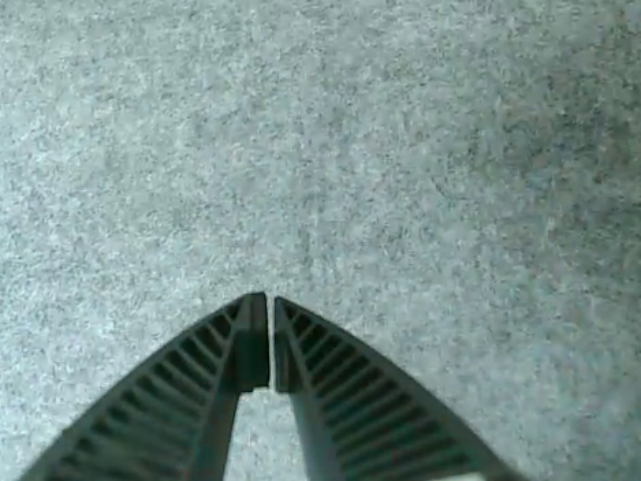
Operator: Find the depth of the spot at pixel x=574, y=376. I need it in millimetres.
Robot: Approximately 273 mm.
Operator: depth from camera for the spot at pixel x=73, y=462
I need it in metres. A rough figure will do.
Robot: 0.08 m from the camera.
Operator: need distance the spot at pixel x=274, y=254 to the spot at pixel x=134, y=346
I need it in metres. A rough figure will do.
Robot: Approximately 0.09 m.
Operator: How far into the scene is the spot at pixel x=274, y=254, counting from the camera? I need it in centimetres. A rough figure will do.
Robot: Close to 30 cm.
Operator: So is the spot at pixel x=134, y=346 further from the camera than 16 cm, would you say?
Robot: yes
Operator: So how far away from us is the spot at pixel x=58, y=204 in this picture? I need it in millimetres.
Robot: Estimated at 328 mm.
